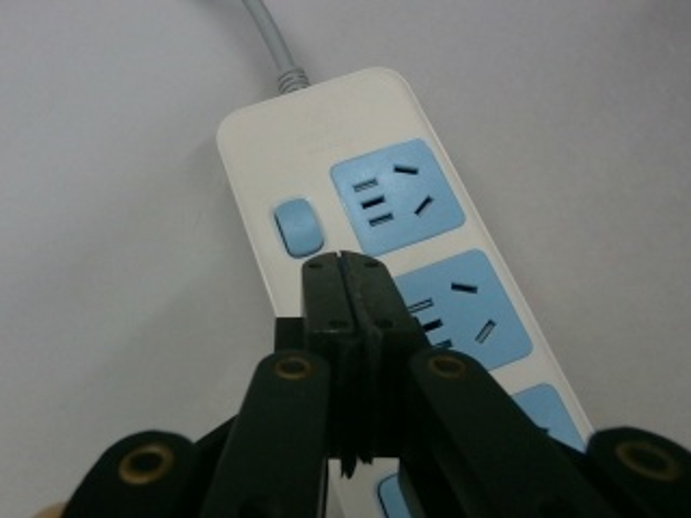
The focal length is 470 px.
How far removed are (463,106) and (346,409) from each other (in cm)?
16.3

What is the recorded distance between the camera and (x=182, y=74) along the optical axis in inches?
7.88

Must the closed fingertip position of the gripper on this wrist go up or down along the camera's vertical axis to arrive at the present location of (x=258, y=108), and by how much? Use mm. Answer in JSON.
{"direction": "up", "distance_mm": 60}

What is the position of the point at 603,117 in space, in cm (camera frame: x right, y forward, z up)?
(10.6, 20.3, 5.8)

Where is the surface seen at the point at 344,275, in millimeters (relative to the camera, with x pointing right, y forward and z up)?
(0, 91, -3)

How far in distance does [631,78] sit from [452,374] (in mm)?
201

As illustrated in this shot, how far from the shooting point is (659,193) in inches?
7.54

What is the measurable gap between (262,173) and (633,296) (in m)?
0.139

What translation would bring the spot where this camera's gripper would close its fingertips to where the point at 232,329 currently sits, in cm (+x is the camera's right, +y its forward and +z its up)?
(-4.0, 5.1, -1.8)

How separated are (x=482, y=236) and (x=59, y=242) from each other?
0.154 metres

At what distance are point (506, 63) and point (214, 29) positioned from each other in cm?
13.1

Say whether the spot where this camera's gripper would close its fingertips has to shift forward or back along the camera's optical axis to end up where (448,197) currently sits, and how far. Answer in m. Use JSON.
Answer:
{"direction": "forward", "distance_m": 0.040}

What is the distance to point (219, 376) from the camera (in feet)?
0.521

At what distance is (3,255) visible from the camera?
0.168 meters

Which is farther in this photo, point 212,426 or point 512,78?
point 512,78

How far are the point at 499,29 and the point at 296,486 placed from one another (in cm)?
22.4

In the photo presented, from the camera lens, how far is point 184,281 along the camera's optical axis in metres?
0.169

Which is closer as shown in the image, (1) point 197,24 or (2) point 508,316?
(2) point 508,316

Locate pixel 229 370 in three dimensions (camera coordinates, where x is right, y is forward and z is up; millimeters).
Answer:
(-40, 160, -39)

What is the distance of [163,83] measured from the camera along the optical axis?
0.198 metres

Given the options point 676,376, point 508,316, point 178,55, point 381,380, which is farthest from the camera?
point 178,55

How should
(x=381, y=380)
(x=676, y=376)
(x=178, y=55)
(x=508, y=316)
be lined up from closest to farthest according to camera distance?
(x=381, y=380), (x=508, y=316), (x=676, y=376), (x=178, y=55)

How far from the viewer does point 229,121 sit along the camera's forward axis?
6.36 inches

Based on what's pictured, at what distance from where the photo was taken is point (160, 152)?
0.187 metres

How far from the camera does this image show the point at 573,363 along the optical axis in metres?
0.167

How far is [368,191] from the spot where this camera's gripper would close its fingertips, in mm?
50
